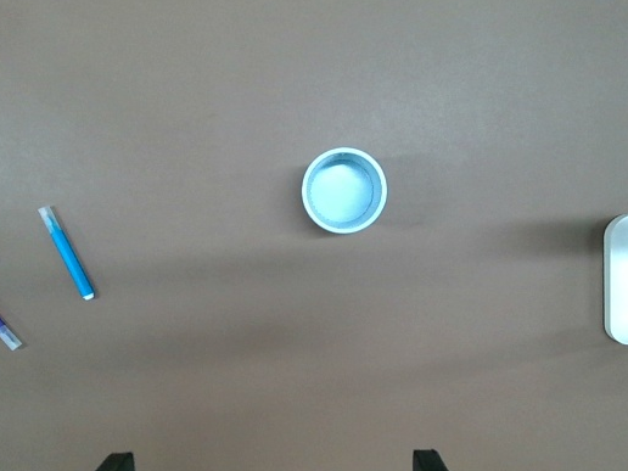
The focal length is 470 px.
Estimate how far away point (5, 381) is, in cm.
67.3
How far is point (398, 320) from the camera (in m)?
0.627
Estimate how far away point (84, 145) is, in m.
0.595
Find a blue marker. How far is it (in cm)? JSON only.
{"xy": [57, 236], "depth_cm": 61.2}
